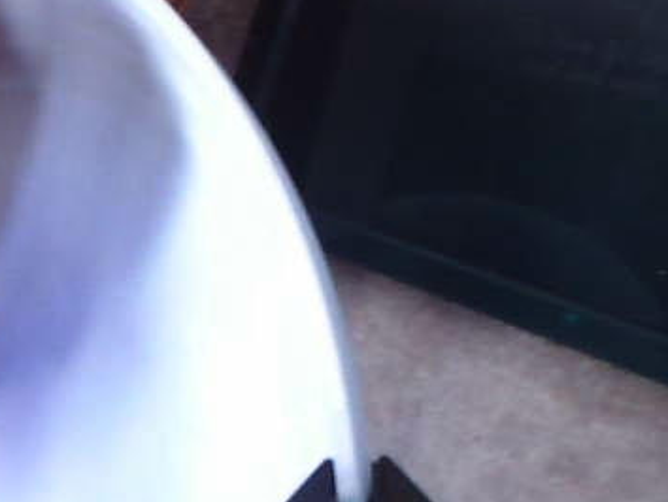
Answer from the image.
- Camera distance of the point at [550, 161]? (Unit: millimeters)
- about 221 millimeters
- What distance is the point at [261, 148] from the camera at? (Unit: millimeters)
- about 107 millimeters
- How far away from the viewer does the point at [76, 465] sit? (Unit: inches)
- about 6.5 inches
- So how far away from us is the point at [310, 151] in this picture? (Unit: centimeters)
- about 26.1 centimeters
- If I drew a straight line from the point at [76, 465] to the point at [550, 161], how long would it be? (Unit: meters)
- about 0.136 meters
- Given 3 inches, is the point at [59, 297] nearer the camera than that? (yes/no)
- no
